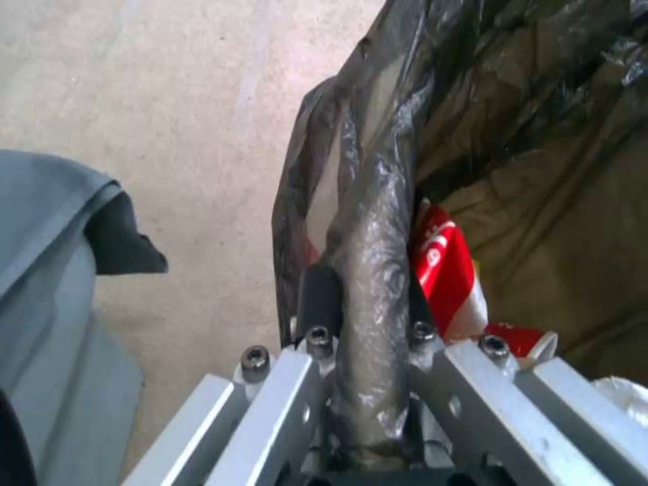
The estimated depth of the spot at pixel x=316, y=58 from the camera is 89 centimetres.
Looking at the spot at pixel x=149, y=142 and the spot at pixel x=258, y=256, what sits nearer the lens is the spot at pixel x=258, y=256.
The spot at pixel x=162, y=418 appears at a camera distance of 48 centimetres.
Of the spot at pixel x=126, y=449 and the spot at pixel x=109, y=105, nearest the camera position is the spot at pixel x=126, y=449.
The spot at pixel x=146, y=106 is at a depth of 76 centimetres.
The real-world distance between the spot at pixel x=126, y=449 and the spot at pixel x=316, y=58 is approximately 77 centimetres.
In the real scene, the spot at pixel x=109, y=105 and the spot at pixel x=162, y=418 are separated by 57 centimetres, point to point.
